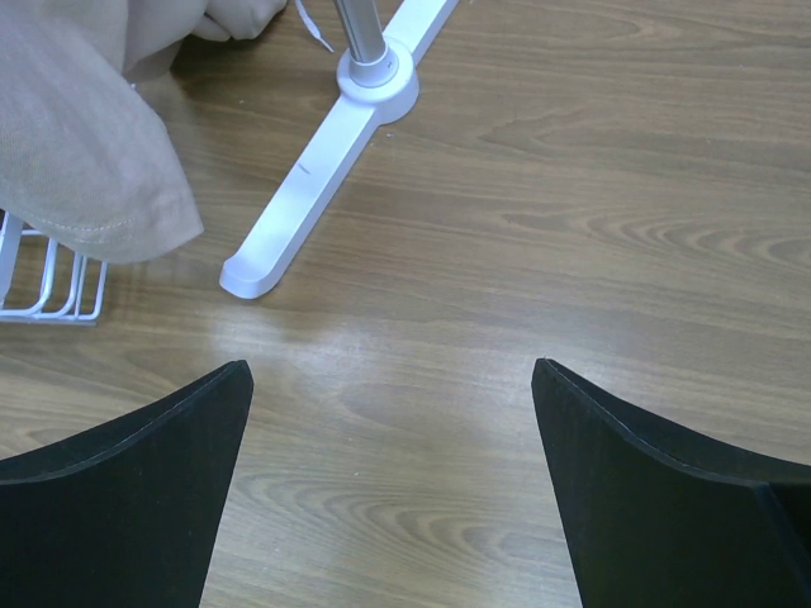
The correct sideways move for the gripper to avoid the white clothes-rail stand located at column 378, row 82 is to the right.
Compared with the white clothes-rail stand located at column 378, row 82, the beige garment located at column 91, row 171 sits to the left in the photo.
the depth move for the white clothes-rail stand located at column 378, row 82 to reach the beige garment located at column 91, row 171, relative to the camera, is closer
